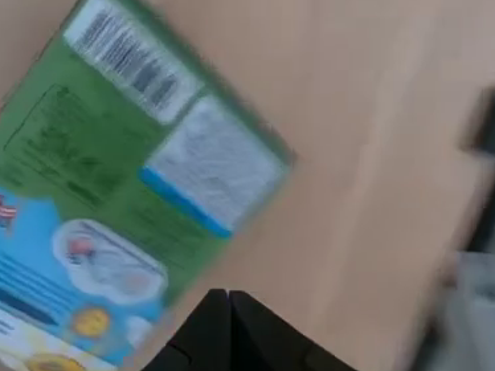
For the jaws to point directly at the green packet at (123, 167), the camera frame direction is up.
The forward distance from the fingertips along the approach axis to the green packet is 2 cm.
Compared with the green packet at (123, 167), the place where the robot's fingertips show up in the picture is lower.
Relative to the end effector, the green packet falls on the left.
